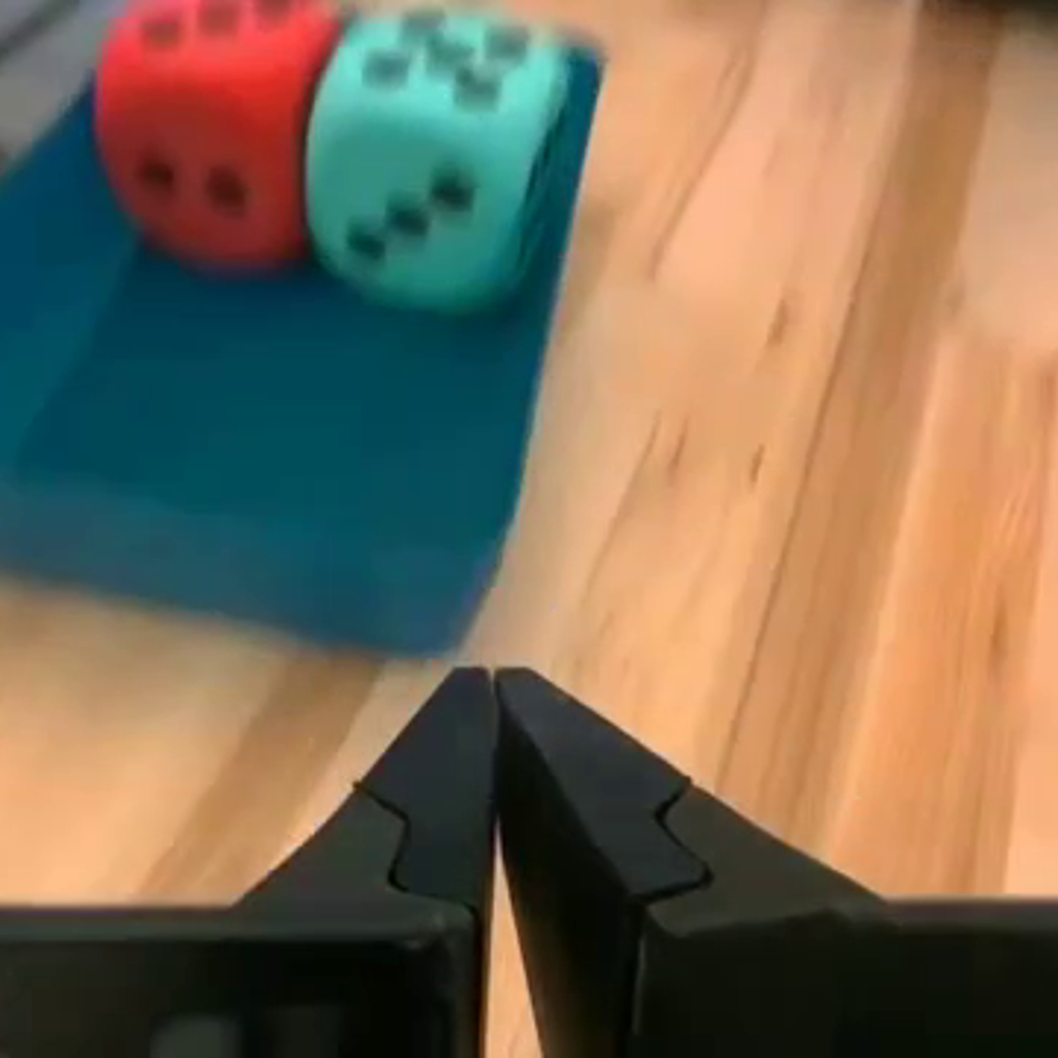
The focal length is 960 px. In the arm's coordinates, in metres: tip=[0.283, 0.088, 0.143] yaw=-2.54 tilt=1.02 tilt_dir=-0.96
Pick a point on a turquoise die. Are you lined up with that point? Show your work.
Turquoise die: at (436, 154)
Going straight down, the gripper lands at: (463, 1013)
Error right in the picture: about -0.004 m
Error up in the picture: about 0.244 m
Picture right, in the arm's axes = (cos(yaw), sin(yaw)) = (cos(-2.54), sin(-2.54)) = (-0.824, -0.566)
Picture up, in the arm's axes = (-sin(yaw), cos(yaw)) = (0.566, -0.824)
Move = error right * picture right + error up * picture up = -0.004 * (-0.824, -0.566) + 0.244 * (0.566, -0.824) = (0.141, -0.199) m
Goal = tip + move = (0.283, 0.088) + (0.141, -0.199) = (0.424, -0.111) m
Length of the move = sqrt(0.141^2 + (-0.199)^2) = 0.244 m
Lined up (within 0.02 m)? 0.244 >= 0.02, so no
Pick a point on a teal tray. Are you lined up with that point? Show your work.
Teal tray: at (207, 442)
Going straight down, the gripper lands at: (463, 1013)
Error right in the picture: about -0.085 m
Error up in the picture: about 0.181 m
Picture right, in the arm's axes = (cos(yaw), sin(yaw)) = (cos(-2.54), sin(-2.54)) = (-0.824, -0.566)
Picture up, in the arm's axes = (-sin(yaw), cos(yaw)) = (0.566, -0.824)
Move = error right * picture right + error up * picture up = -0.085 * (-0.824, -0.566) + 0.181 * (0.566, -0.824) = (0.172, -0.101) m
Goal = tip + move = (0.283, 0.088) + (0.172, -0.101) = (0.455, -0.013) m
Length of the move = sqrt(0.172^2 + (-0.101)^2) = 0.199 m
Lined up (within 0.02 m)? 0.199 >= 0.02, so no
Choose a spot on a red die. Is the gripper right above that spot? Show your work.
Red die: at (218, 127)
Going straight down, the gripper lands at: (463, 1013)
Error right in the picture: about -0.080 m
Error up in the picture: about 0.265 m
Picture right, in the arm's axes = (cos(yaw), sin(yaw)) = (cos(-2.54), sin(-2.54)) = (-0.824, -0.566)
Picture up, in the arm's axes = (-sin(yaw), cos(yaw)) = (0.566, -0.824)
Move = error right * picture right + error up * picture up = -0.080 * (-0.824, -0.566) + 0.265 * (0.566, -0.824) = (0.216, -0.173) m
Goal = tip + move = (0.283, 0.088) + (0.216, -0.173) = (0.499, -0.085) m
Length of the move = sqrt(0.216^2 + (-0.173)^2) = 0.277 m
Lined up (within 0.02 m)? 0.277 >= 0.02, so no
